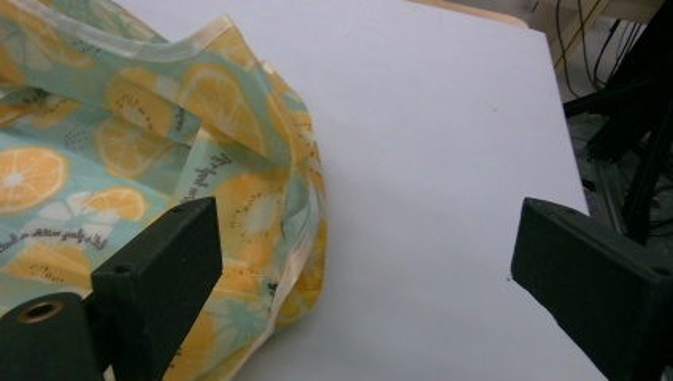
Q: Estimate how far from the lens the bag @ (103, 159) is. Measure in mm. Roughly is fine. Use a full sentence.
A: Along the camera's viewing axis, the bag @ (103, 159) is 198 millimetres out.
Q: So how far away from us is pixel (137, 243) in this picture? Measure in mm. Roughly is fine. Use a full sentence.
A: The camera's distance to pixel (137, 243) comes out to 71 millimetres.
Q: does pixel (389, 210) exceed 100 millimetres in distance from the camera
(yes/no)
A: yes
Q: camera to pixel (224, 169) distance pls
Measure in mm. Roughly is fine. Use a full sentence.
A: Looking through the camera, pixel (224, 169) is about 157 millimetres away.
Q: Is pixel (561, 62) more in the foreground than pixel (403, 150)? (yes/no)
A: no
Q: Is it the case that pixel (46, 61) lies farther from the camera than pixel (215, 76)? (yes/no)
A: yes
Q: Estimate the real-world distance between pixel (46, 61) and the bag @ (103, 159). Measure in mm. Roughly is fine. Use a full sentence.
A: From pixel (46, 61) to the bag @ (103, 159) it is 59 millimetres.
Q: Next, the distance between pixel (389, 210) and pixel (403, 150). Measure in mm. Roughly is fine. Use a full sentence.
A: Between pixel (389, 210) and pixel (403, 150), the distance is 52 millimetres.
